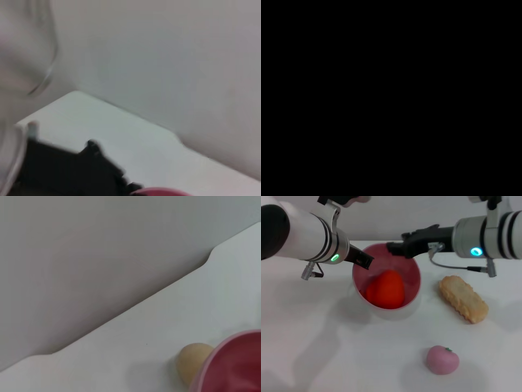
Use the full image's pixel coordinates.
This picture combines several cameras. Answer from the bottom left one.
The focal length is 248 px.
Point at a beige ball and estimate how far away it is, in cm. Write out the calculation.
Location: (191, 361)
Edge pixels: (179, 376), (201, 343)
Size in pixels = sqrt((201 - 179)^2 + (376 - 343)^2) = 40 px
Real size ≈ 5.2 cm
Distance = focal length * real size / size in pixels = 248 * 5.2 / 40 = 32.2 cm
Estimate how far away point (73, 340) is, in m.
0.46
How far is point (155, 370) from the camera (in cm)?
36.0
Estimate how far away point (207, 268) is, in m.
0.47
